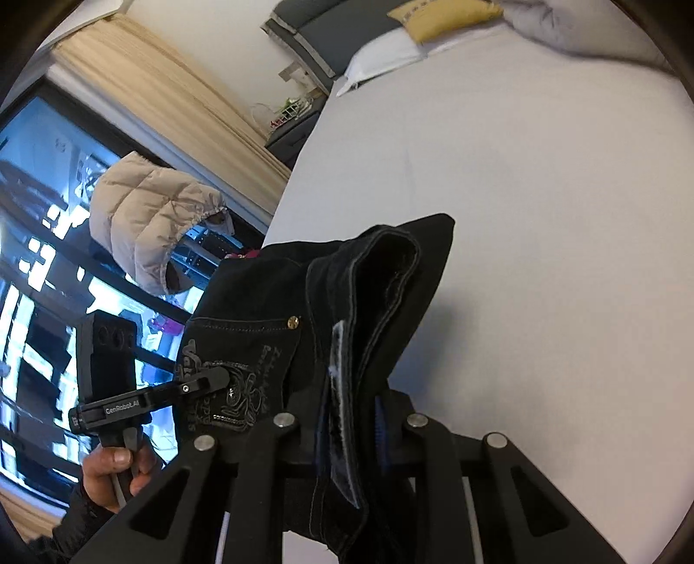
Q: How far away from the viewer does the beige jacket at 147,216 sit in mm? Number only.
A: 744
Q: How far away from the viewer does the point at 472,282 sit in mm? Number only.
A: 229
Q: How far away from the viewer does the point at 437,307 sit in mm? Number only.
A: 240
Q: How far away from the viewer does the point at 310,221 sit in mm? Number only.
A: 465
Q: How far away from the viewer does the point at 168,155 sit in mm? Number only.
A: 1007
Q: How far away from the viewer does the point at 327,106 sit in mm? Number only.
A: 888
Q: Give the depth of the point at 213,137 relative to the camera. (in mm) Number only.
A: 1148
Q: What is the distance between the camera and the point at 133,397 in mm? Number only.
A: 204
